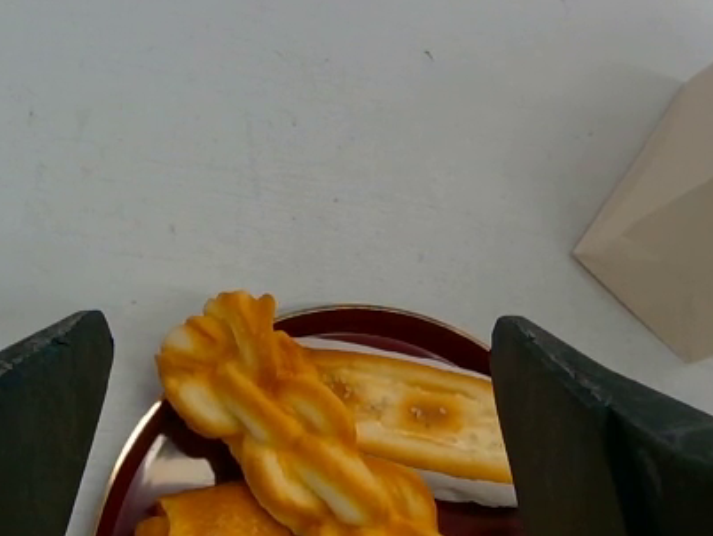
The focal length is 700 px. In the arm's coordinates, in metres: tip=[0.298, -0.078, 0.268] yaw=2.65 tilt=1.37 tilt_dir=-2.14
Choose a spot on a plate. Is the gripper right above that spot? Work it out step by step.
Plate: at (164, 458)
Spot straight below the gripper: (156, 486)
Error right in the image ≈ 0.002 m
Error up in the image ≈ 0.015 m
Image right, in the arm's axes = (cos(yaw), sin(yaw)) = (cos(2.65), sin(2.65)) = (-0.882, 0.472)
Image up, in the arm's axes = (-sin(yaw), cos(yaw)) = (-0.472, -0.882)
Move = error right · image right + error up · image up = 0.002 · (-0.882, 0.472) + 0.015 · (-0.472, -0.882) = (-0.009, -0.012) m
Target = tip + move = (0.298, -0.078) + (-0.009, -0.012) = (0.289, -0.090) m
Length of the move = √((-0.009)² + (-0.012)²) = 0.015 m
Lined up (within 0.02 m)? 0.015 < 0.02, so yes
